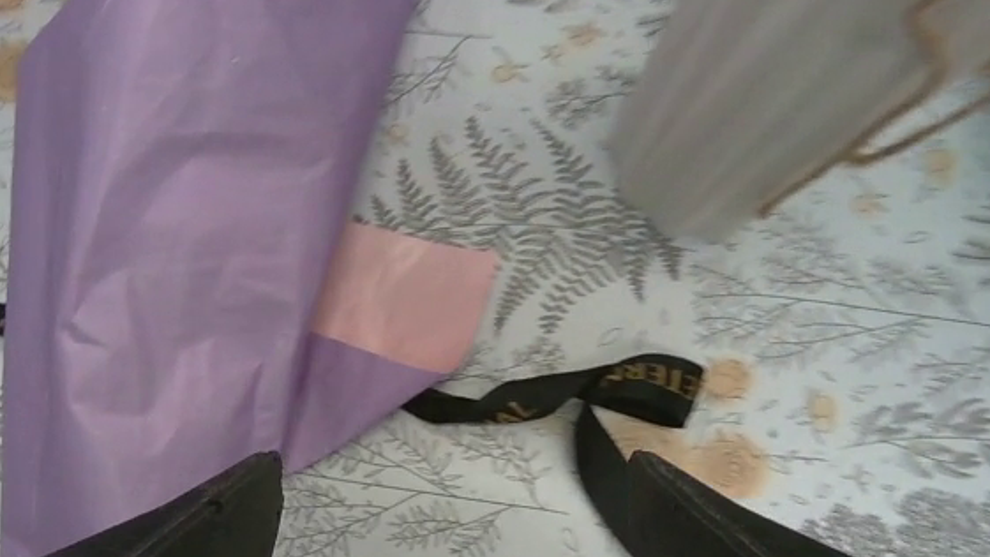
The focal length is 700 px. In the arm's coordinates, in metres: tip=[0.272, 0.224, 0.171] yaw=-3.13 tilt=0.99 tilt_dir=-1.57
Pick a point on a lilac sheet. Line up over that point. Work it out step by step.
Lilac sheet: pixel (202, 90)
Where the gripper would land: (454, 466)
Offset right in the image ≈ -0.083 m
Offset up in the image ≈ 0.122 m
Image right, in the arm's axes = (cos(yaw), sin(yaw)) = (cos(-3.13), sin(-3.13)) = (-1.000, -0.012)
Image up, in the arm's axes = (-sin(yaw), cos(yaw)) = (0.012, -1.000)
Move = offset right · image right + offset up · image up = -0.083 · (-1.000, -0.012) + 0.122 · (0.012, -1.000) = (0.084, -0.121) m
New position = tip + move = (0.272, 0.224) + (0.084, -0.121) = (0.356, 0.103) m
Length of the move = √(0.084² + (-0.121)²) = 0.147 m
Lined up to begin with (within 0.02 m)? 0.147 ≥ 0.02, so no
